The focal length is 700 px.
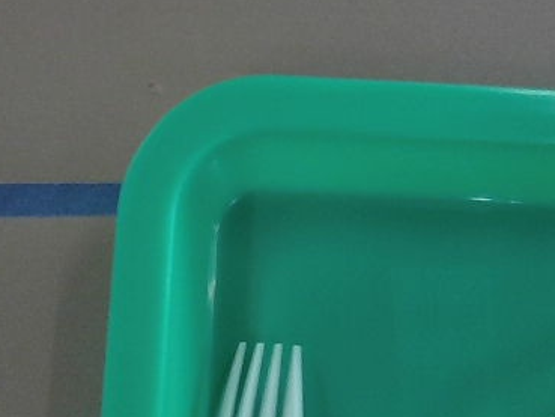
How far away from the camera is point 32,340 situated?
7.60 inches

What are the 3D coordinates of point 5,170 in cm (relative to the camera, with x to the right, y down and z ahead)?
(-7.9, -1.1, 20.0)

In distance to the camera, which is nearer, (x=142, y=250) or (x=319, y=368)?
(x=142, y=250)

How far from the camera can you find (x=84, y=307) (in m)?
0.196

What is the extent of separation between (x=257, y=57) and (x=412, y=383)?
105mm

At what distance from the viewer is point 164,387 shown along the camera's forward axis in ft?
0.541

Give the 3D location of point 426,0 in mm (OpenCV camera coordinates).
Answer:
(46, -64, 219)

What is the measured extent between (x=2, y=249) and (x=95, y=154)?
0.124ft

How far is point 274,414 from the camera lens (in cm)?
18.8

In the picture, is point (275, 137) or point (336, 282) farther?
point (336, 282)

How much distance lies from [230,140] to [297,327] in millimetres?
58

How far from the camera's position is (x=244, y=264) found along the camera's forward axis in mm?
198

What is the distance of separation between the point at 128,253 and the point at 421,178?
0.280 feet

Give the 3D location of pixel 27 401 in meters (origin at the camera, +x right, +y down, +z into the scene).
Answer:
(-0.069, 0.053, 0.190)

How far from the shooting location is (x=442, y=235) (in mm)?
205

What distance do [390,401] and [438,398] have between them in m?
0.014

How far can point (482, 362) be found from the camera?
200 millimetres

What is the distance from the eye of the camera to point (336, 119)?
0.176 metres

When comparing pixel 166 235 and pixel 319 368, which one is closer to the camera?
pixel 166 235

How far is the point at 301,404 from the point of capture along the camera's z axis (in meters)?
0.192

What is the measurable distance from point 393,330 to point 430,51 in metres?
0.085
